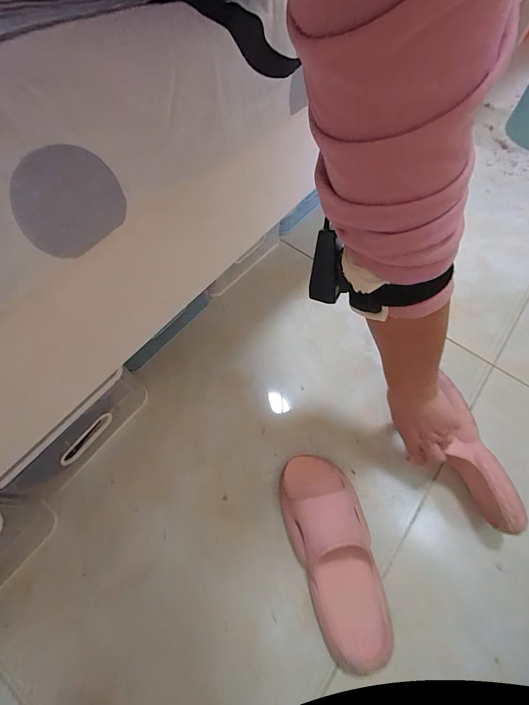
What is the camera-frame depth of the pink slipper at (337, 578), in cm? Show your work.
Edges: (301, 454), (375, 671)
True size parallel to the image plane ≈ 30.6 cm
Size in pixels = √((375 − 301)² + (671 − 454)²) = 229 px
Focal length ≈ 330 px
Depth = focal length × true size ÷ size in pixels = 330 × 30.6 ÷ 229 = 44.1 cm
